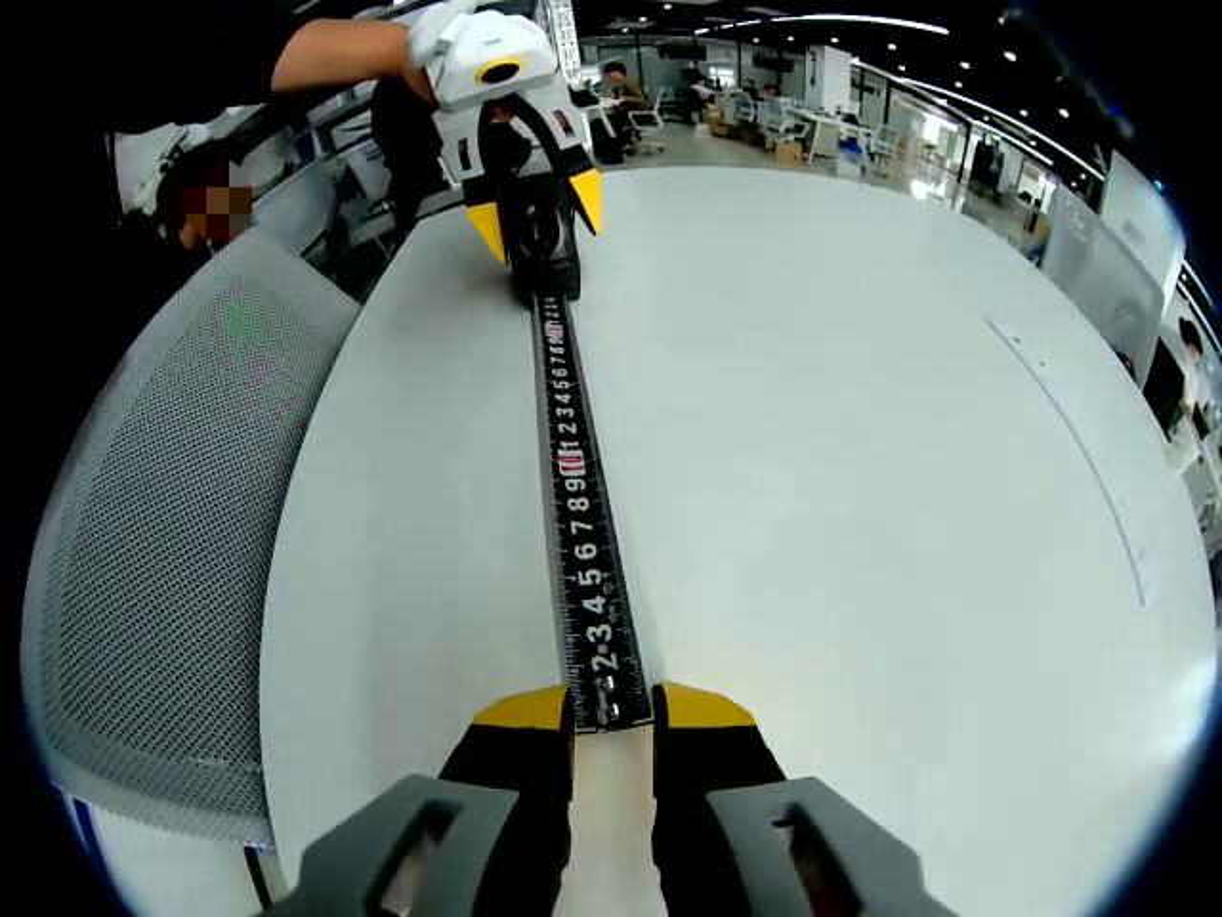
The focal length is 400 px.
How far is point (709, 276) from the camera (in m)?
0.24
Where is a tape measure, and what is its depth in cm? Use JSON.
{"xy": [608, 688], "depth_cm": 11.0}
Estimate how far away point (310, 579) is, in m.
0.16
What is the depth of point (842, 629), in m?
0.13
